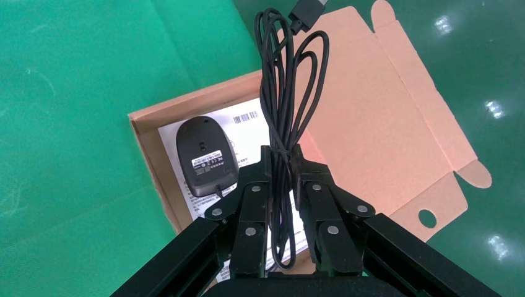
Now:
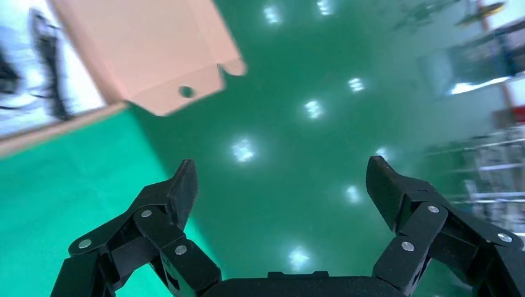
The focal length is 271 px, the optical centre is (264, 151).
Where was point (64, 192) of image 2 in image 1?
out of view
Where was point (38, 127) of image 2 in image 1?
hidden
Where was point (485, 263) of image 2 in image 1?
on the gripper
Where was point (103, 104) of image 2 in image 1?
hidden
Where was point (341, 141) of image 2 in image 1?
out of view
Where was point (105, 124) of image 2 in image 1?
hidden
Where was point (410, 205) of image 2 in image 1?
on the gripper
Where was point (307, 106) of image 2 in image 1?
out of view
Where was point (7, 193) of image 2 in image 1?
out of view
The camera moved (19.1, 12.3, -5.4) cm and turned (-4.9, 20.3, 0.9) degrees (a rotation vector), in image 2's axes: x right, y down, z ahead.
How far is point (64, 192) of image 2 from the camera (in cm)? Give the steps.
In image 1: out of view, so can't triangulate
Estimated depth ≈ 37.5 cm
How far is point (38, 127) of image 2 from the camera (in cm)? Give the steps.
In image 1: hidden, so can't triangulate
Estimated depth ≈ 36.8 cm
